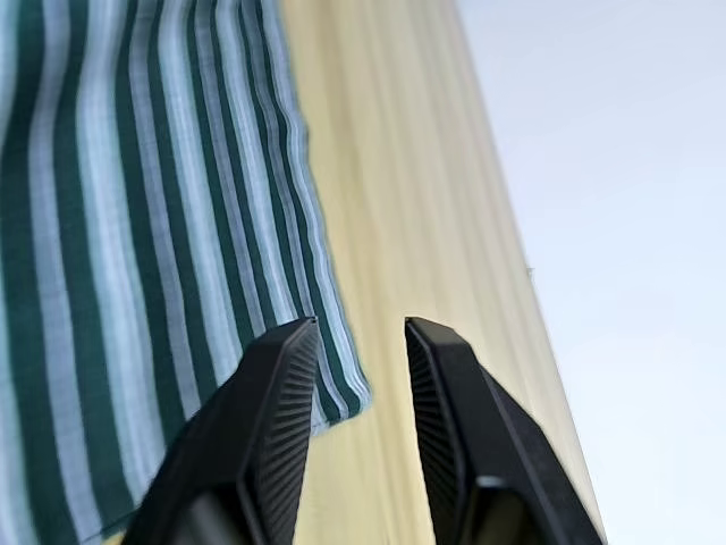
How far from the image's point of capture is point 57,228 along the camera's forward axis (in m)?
0.12

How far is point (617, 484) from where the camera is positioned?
1.687ft

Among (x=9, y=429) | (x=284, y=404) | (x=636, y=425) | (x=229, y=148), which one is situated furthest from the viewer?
(x=636, y=425)

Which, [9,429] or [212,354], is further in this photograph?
[212,354]

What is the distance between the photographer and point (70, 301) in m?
0.12

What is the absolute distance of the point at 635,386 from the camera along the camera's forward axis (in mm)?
514

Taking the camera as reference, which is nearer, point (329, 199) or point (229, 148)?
point (229, 148)

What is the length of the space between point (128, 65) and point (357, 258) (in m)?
0.16

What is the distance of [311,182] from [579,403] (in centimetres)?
56.4

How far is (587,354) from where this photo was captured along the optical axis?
0.56 metres

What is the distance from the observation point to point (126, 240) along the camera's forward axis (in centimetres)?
13.4

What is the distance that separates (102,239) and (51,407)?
0.06 meters

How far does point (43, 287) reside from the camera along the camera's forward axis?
111mm

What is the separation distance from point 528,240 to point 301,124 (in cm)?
53.0

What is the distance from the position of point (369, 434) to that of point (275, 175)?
17.0 cm

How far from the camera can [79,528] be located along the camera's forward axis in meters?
0.10

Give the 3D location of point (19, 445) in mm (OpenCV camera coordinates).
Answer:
(-102, 45, 100)

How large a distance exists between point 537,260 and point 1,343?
68.0 cm

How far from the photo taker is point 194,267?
154 mm

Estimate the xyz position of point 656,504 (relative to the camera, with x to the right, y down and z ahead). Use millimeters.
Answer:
(415, 301, 481)

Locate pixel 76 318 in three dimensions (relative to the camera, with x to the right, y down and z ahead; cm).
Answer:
(-9.7, 0.9, 11.6)

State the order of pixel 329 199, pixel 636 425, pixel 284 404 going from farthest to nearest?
pixel 636 425 → pixel 329 199 → pixel 284 404

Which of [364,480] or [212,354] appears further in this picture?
[364,480]
